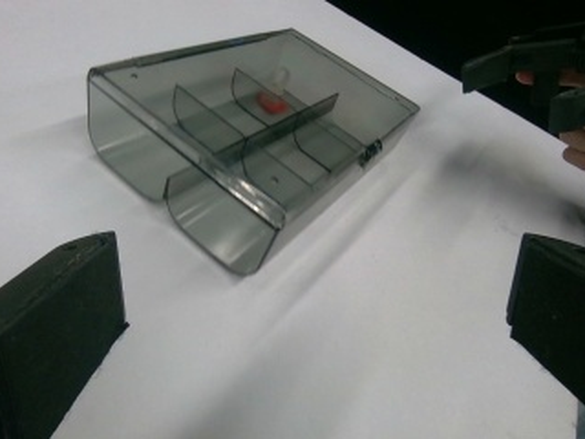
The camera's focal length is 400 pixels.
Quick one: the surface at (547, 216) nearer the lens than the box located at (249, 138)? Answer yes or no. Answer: No
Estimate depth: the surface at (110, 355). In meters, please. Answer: 0.153 m
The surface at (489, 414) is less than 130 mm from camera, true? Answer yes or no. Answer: No
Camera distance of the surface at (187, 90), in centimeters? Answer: 25.8 cm
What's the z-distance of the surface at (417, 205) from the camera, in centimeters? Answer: 29.8 cm
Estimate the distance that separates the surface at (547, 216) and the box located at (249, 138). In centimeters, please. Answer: 28.2 cm
